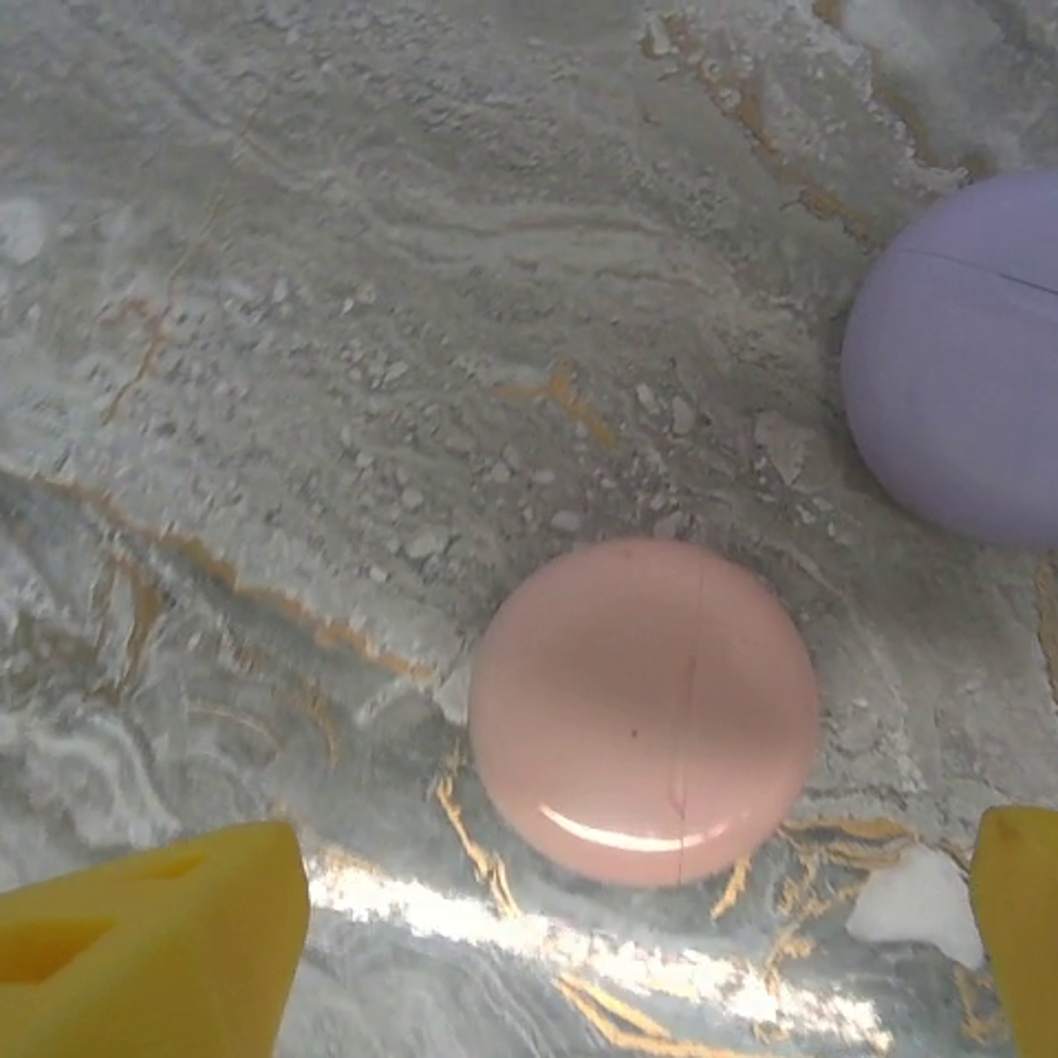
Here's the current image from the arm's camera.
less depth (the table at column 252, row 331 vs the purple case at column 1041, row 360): The purple case
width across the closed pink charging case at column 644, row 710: 2 inches
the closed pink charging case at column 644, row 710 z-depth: 5 inches
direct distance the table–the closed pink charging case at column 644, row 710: 3 inches
